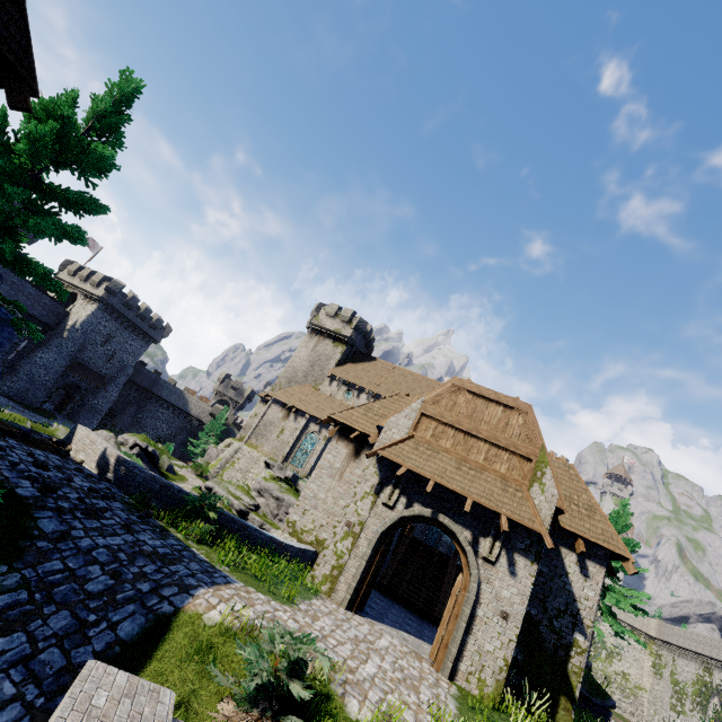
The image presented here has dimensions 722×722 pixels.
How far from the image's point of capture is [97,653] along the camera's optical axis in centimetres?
532

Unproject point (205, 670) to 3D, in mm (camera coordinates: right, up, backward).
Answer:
(-2476, -4942, -5762)

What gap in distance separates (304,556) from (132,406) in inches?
2075

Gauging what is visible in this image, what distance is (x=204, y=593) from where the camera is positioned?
7.04 m

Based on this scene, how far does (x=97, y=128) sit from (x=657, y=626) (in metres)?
92.1

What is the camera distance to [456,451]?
13.3 m

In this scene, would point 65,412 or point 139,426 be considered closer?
point 65,412

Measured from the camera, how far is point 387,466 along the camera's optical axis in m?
13.5

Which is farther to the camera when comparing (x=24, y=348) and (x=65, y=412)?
(x=65, y=412)

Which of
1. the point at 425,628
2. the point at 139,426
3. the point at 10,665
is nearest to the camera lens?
the point at 10,665

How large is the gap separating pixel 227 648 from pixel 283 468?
24.5 m

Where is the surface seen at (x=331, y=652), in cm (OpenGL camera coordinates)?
(-63, -615, -762)

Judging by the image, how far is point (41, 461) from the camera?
8.56 m

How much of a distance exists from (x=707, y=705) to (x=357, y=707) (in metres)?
71.3

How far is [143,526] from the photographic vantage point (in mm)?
8727

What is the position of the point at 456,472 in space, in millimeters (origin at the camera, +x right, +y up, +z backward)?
(3340, -3893, -12648)

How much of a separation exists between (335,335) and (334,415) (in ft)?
93.3

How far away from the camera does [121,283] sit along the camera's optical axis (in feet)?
150

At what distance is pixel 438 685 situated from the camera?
30.8 ft

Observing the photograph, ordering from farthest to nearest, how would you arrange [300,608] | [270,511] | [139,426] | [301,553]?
1. [139,426]
2. [270,511]
3. [301,553]
4. [300,608]

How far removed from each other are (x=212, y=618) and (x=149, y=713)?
3255mm

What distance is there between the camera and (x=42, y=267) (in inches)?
390

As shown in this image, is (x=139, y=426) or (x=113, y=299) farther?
(x=139, y=426)
